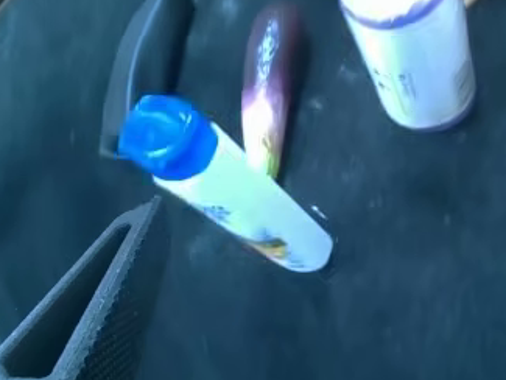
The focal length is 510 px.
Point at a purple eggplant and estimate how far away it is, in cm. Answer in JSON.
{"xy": [276, 33], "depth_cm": 40.0}
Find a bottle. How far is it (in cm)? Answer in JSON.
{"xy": [176, 145], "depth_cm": 21.6}
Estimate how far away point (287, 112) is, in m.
0.395
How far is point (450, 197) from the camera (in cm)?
33.3
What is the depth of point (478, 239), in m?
0.316
